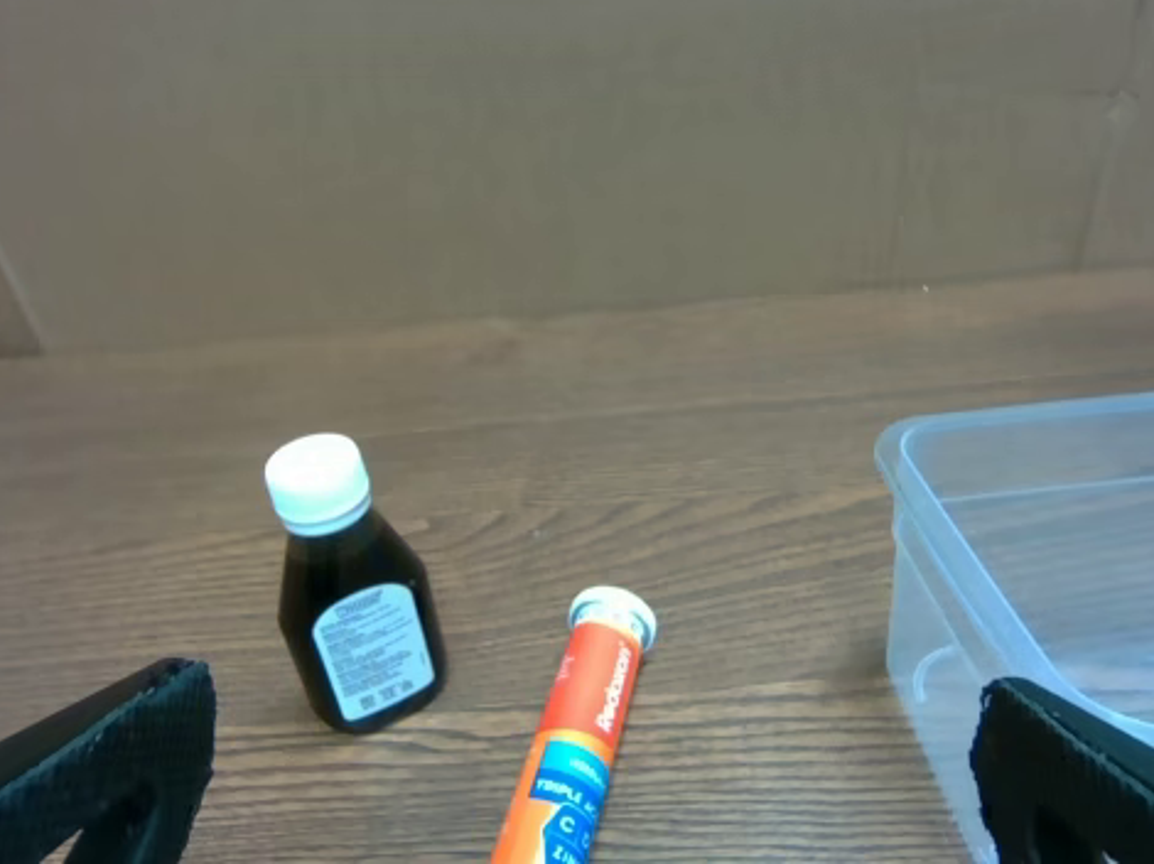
**Question:** If you stood in front of the camera, facing it, which way, right or left, would you turn your head to look straight at the white cap near 320,482?
**Answer:** right

**Question:** Suppose a straight sweep across the picture passes the white cap near 320,482 and then the orange tube near 565,781. Does it end on the right or left side?
**Answer:** right

**Question:** Trimming a strip off just one side edge, which side, right or left, would you crop to cut out the dark bottle near 357,609 but keep the orange tube near 565,781?
**Answer:** left

